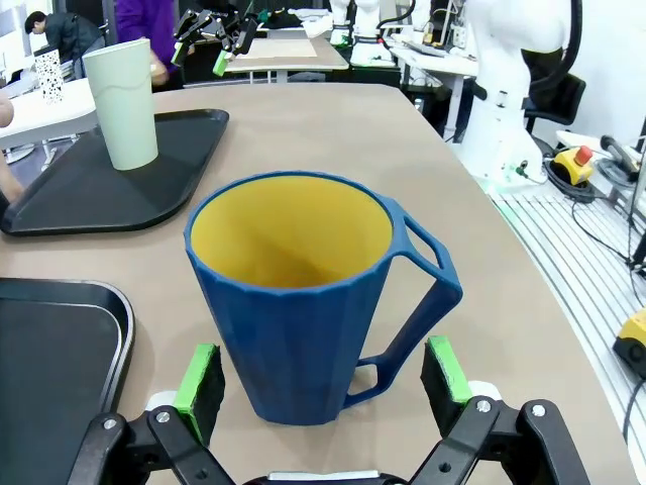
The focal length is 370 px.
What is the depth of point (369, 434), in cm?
18.0
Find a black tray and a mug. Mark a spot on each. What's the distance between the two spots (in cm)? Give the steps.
Black tray: at (79, 196), depth ≈ 36.9 cm
Mug: at (293, 250), depth ≈ 18.0 cm
Offset across the image ≈ 28.5 cm
Depth offset = 36.9 - 18.0 = 18.9 cm
Distance = √(offset across the image² + depth offset²) = √(28.5² + 18.9²) = 34.2 cm
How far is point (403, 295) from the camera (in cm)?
26.5
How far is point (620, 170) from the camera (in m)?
0.713
